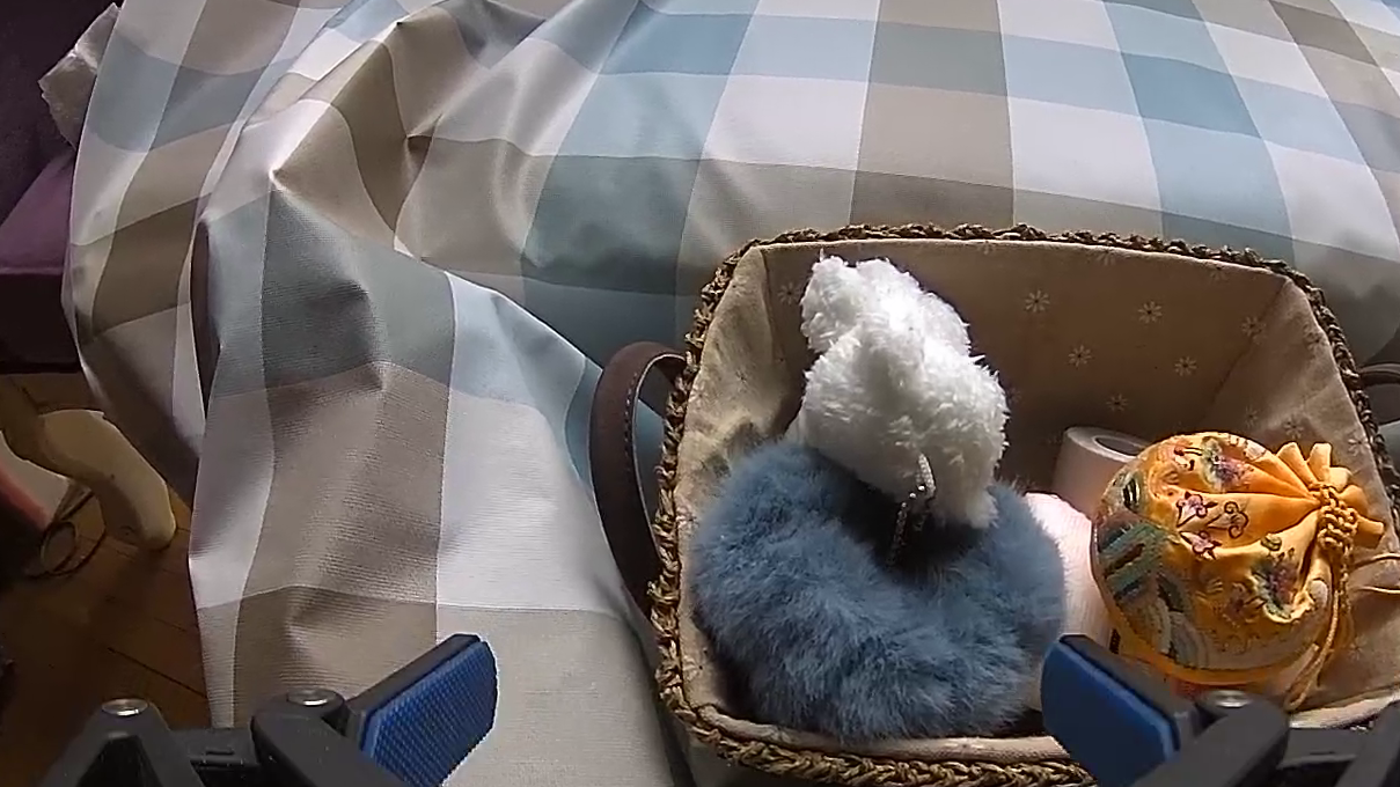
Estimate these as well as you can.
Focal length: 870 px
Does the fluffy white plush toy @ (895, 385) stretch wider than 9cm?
no
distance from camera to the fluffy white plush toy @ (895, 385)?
21.1cm
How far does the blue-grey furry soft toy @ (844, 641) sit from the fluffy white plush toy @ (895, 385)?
6.3cm
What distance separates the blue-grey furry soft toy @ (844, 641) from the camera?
20.1cm
